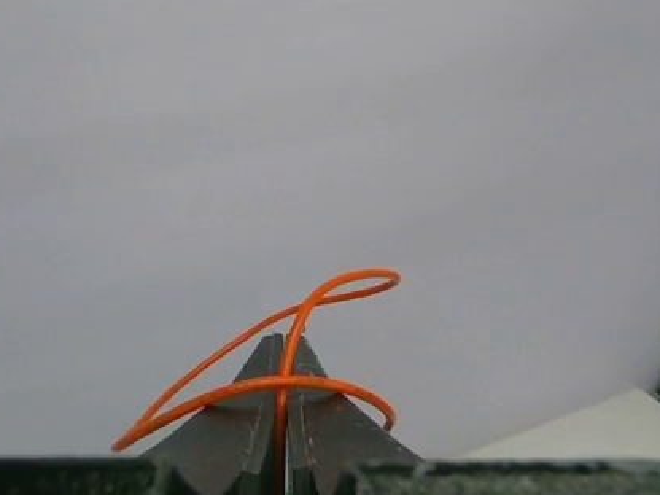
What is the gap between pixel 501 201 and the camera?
28.00 inches

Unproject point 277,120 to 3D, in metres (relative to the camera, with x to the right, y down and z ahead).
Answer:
(-0.051, -0.113, 0.563)

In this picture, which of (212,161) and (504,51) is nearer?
(212,161)

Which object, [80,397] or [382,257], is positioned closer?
[80,397]

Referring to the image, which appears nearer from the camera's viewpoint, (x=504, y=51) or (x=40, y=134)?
(x=40, y=134)

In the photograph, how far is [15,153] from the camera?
482 millimetres

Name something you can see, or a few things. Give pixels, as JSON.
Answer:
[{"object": "orange cable", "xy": [358, 274]}]

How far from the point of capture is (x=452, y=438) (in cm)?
87.2

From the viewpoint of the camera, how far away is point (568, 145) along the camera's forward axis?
2.345 feet

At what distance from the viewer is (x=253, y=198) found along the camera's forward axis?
1.920 ft

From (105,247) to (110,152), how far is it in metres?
0.089

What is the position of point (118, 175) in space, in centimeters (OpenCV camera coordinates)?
(-18.4, -6.1, 52.4)

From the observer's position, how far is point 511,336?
32.38 inches

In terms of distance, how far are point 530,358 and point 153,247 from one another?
1.788ft

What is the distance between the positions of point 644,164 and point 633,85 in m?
0.110

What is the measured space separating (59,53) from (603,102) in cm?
55.8

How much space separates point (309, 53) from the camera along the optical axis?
55.0 cm

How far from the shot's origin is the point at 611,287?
2.818ft
